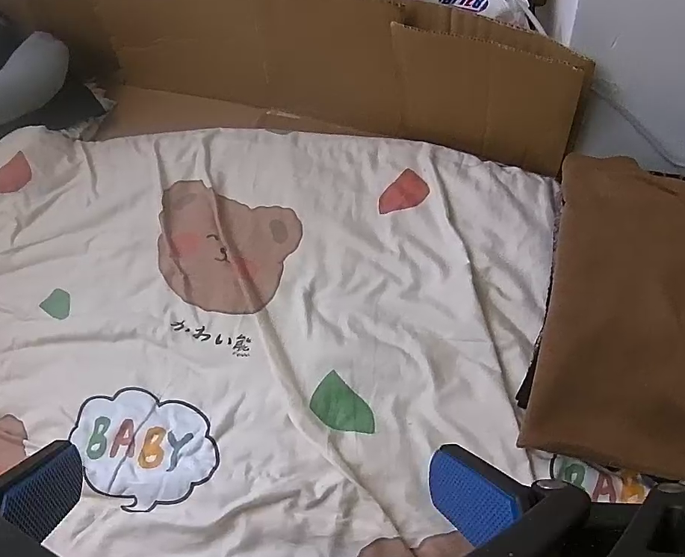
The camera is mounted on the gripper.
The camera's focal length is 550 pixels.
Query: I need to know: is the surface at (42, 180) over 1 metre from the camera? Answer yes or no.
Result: No.
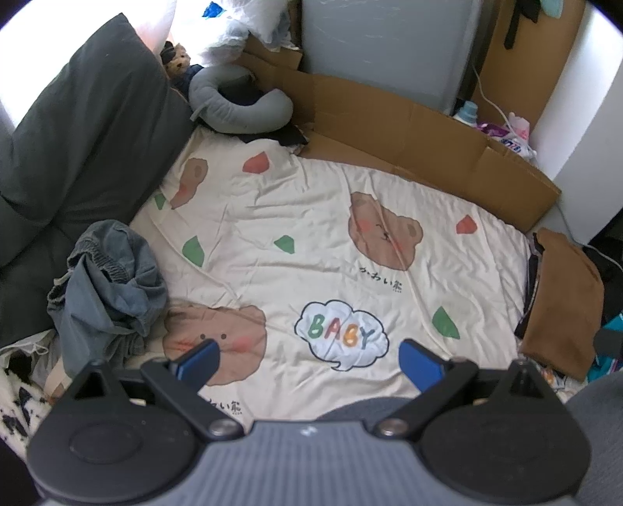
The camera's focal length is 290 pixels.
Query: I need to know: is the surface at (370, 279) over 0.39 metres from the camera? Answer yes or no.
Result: Yes.
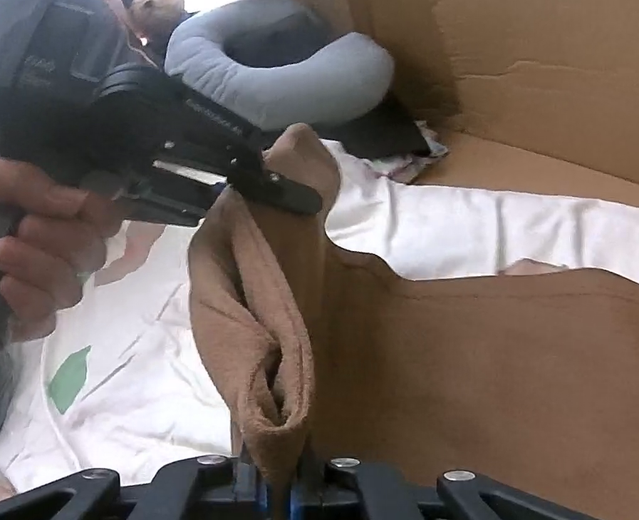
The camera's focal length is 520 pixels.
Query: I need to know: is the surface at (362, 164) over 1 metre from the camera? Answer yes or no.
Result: No.
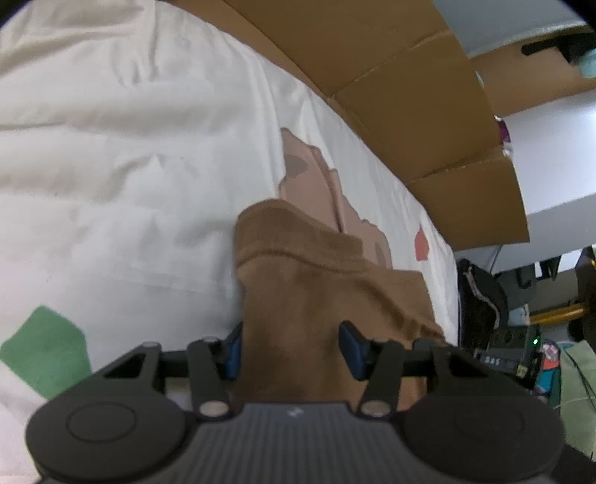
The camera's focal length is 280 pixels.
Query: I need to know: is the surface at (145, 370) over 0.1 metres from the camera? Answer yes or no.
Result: No.
